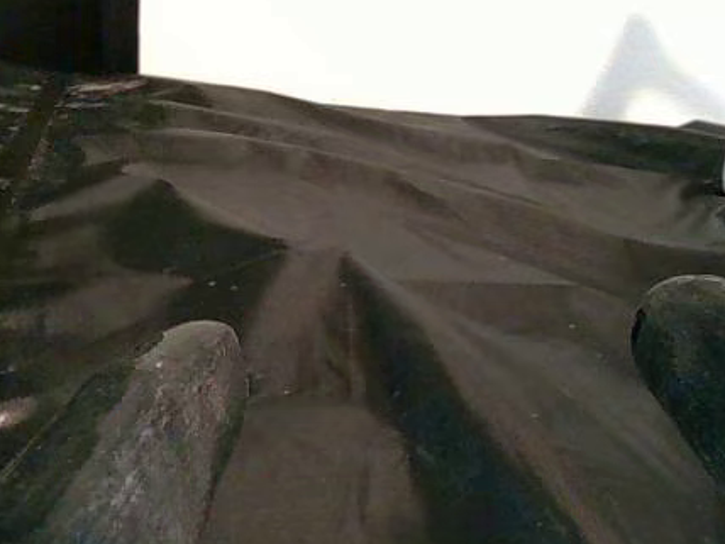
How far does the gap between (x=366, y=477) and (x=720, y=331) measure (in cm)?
12.9

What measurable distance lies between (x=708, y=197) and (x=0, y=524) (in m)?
0.46

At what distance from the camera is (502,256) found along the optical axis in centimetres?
31.7

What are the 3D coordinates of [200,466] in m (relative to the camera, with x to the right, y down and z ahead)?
(-0.019, 0.023, 0.083)

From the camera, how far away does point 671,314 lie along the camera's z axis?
0.09 m

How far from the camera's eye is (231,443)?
0.10 m

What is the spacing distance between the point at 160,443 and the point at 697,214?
40.4 centimetres

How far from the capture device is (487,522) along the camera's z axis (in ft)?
0.59

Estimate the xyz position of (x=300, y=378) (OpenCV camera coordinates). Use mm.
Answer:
(-19, 34, 224)

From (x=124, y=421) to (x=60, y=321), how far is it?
19.5 cm

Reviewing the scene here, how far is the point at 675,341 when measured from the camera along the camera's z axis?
9.3 centimetres

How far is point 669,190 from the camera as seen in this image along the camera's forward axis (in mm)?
441

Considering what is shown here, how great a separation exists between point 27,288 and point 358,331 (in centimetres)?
12.5

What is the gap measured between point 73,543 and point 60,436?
1.3 cm

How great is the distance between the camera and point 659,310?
97 mm

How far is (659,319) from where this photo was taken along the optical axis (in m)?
0.10

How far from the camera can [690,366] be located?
3.50 inches

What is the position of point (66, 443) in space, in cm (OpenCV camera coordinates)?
(-2.8, 1.6, 6.7)
